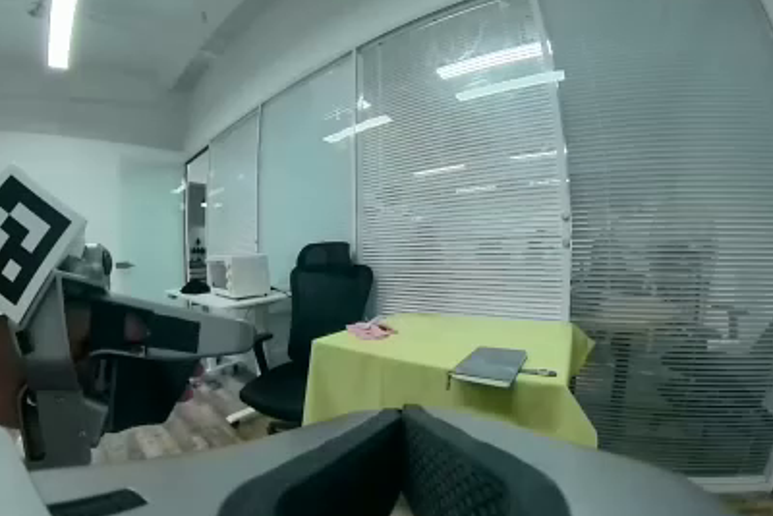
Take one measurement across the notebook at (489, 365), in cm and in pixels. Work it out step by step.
Actual size ≈ 14.2 cm
Endpoints: (461, 361), (520, 371)
Size in the image = √((520 - 461)² + (371 - 361)²) = 60 px
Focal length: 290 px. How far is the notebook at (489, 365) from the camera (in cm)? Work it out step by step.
Distance from the camera = focal length × actual size / size in the image = 290 × 14.2 / 60 = 68.6 cm
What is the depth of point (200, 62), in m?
2.634
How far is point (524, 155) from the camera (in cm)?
114.5
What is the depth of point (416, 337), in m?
0.975
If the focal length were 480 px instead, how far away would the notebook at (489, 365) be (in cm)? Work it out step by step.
Distance from the camera = focal length × actual size / size in the image = 480 × 14.2 / 60 = 113.6 cm
